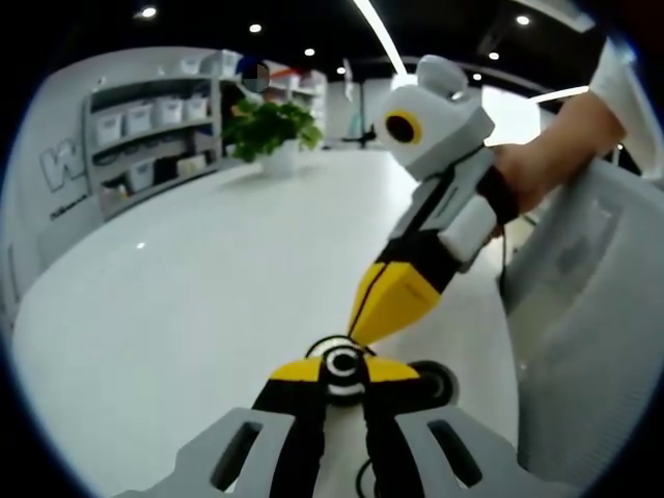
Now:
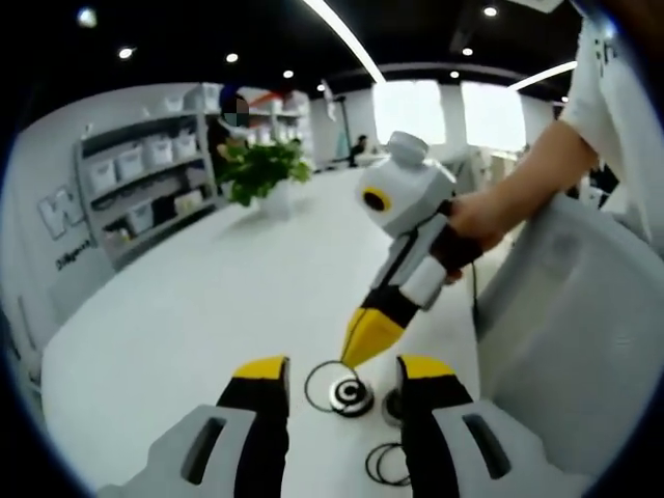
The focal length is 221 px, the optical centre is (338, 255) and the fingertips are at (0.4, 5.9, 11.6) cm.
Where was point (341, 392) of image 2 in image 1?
[329, 363]
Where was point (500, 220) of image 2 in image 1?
[543, 174]
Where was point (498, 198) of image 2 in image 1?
[541, 149]
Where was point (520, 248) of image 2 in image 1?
[555, 216]
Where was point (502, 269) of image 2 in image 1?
[535, 238]
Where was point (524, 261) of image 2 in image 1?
[560, 231]
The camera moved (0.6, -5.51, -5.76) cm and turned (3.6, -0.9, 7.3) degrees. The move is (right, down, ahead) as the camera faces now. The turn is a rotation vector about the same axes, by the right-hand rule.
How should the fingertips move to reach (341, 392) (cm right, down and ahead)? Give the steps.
Same point in image 1: (329, 363)
Lens distortion: too large to triangulate
Estimated depth: about 17.7 cm
Right of the camera: about 0.3 cm
Down from the camera: about 12.8 cm
Offset = (right, down, depth) - fingertips = (0.3, 12.8, 17.7) - (0.4, 5.9, 11.6) = (-0.1, 6.9, 6.1) cm
Is that point where the fingertips would close? no
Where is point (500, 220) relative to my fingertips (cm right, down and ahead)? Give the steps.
Same point in image 1: (543, 174)
Lens distortion: too large to triangulate
Estimated depth: about 16.9 cm
Right of the camera: about 15.6 cm
Down from the camera: about -3.3 cm
Offset = (right, down, depth) - fingertips = (15.6, -3.3, 16.9) - (0.4, 5.9, 11.6) = (15.2, -9.2, 5.3) cm
Is that point where the fingertips would close? no
